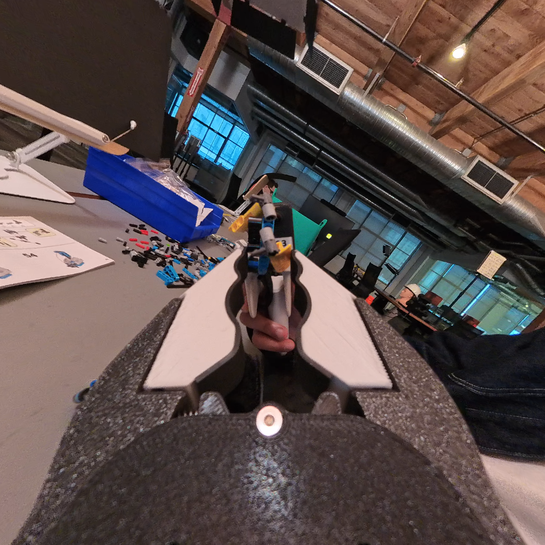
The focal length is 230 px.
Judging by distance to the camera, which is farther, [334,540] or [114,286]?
[114,286]

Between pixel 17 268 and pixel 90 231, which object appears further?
pixel 90 231

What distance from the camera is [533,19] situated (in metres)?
2.017

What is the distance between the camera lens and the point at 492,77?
2.604 meters

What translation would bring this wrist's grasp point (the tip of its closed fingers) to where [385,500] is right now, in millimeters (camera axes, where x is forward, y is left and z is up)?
(-112, -20, -55)

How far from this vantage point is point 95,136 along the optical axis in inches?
14.54

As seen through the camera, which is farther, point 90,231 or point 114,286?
point 90,231

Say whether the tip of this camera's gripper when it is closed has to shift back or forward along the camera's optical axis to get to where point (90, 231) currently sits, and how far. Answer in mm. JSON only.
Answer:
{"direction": "forward", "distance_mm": 226}

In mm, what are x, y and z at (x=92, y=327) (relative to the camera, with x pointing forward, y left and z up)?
(224, 177, -54)

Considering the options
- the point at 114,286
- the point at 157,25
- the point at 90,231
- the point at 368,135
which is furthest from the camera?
the point at 368,135

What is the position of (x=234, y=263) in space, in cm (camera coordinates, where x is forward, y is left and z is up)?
(11.6, 1.9, 0.5)

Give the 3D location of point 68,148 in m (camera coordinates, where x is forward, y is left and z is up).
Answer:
(2.908, 2.590, 1.572)

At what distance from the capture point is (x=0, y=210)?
0.300 m

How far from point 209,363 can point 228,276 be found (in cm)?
4.6

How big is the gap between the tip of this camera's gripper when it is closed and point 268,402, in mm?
179

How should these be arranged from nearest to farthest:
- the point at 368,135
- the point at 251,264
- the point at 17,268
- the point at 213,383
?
the point at 213,383 → the point at 251,264 → the point at 17,268 → the point at 368,135

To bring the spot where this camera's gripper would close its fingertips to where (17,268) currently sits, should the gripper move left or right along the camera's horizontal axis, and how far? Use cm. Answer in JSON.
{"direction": "left", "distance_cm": 25.0}

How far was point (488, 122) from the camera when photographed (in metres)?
3.068

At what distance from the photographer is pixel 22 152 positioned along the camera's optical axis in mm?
403

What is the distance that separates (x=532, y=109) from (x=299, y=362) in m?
4.389

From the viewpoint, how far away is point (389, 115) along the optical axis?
3.106 meters

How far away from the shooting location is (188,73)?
4.909m

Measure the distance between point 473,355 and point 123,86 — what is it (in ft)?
2.491

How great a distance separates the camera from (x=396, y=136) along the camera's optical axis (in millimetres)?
3219

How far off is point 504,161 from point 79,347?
206.19 inches

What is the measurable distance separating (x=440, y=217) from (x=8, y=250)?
6.031 meters
